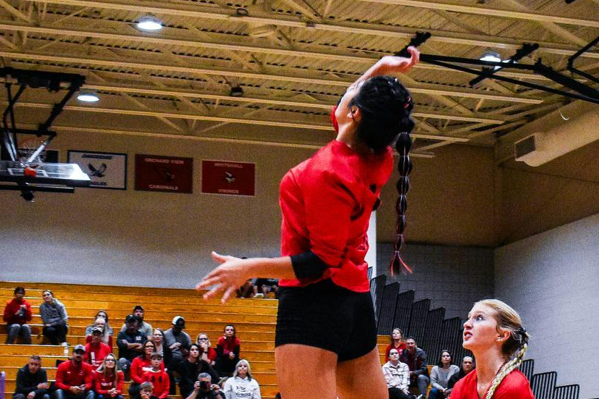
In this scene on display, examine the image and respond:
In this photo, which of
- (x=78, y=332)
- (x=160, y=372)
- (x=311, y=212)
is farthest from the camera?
(x=78, y=332)

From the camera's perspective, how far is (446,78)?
24.5 m

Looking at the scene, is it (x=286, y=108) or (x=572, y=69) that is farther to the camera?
(x=286, y=108)

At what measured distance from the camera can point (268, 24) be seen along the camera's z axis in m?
21.9

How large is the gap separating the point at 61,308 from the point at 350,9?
24.3ft

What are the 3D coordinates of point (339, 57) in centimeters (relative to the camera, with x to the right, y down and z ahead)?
(72, -252, 2294)

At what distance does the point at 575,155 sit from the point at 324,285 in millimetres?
22864

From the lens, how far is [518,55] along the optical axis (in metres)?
21.7

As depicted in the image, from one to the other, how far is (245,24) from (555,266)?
8.97m

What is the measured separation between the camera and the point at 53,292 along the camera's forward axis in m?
26.7

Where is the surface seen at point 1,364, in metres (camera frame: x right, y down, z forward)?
(-4.98, 2.79, 22.20)

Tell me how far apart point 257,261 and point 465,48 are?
19.4 metres

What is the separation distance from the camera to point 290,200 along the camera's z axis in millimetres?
4662

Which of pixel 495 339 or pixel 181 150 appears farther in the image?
pixel 181 150

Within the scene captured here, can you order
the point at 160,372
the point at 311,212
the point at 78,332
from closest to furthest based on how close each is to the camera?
the point at 311,212, the point at 160,372, the point at 78,332

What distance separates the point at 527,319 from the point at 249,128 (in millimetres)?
7439

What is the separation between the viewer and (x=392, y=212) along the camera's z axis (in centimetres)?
2962

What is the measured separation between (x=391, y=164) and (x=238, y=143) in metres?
23.7

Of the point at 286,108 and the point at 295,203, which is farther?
the point at 286,108

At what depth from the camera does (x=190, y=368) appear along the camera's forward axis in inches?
836

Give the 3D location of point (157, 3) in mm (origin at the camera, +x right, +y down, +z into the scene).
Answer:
(-2212, -3089, 20727)

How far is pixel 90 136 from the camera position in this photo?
91.1ft

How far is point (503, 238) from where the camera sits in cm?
2959
